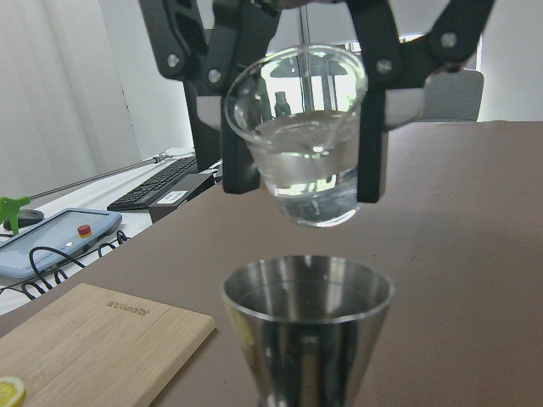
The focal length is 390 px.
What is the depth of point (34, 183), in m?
2.515
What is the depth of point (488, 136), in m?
1.019
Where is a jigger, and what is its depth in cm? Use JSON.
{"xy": [306, 314], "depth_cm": 26.5}
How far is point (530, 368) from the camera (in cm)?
36.7
